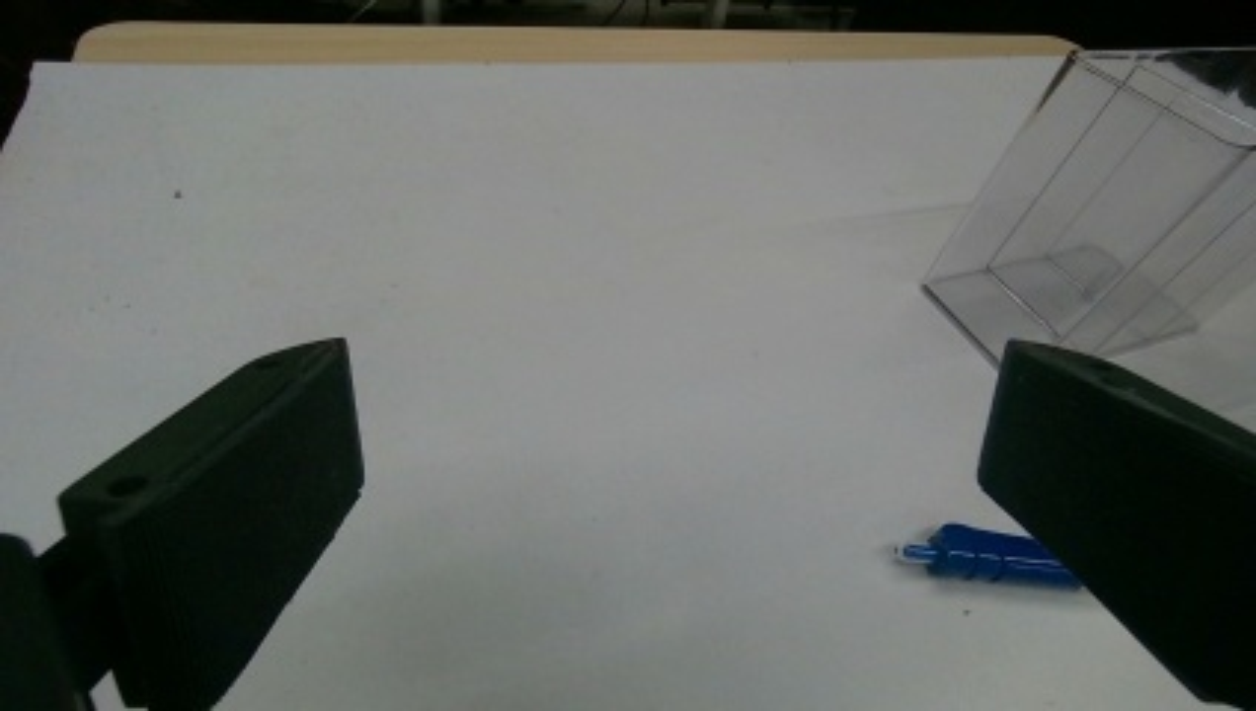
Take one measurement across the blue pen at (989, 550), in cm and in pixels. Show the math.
Real size ≈ 1.4 cm
Endpoints: (986, 578), (992, 531)
Size in pixels = √((992 − 986)² + (578 − 531)²) = 47 px
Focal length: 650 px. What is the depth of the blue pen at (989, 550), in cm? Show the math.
Depth = focal length × real size / size in pixels = 650 × 1.4 / 47 = 19.4 cm
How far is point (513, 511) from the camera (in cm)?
18.2
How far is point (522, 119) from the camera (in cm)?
32.1
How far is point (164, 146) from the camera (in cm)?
26.4
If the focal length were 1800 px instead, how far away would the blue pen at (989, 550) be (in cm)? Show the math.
Depth = focal length × real size / size in pixels = 1800 × 1.4 / 47 = 53.6 cm
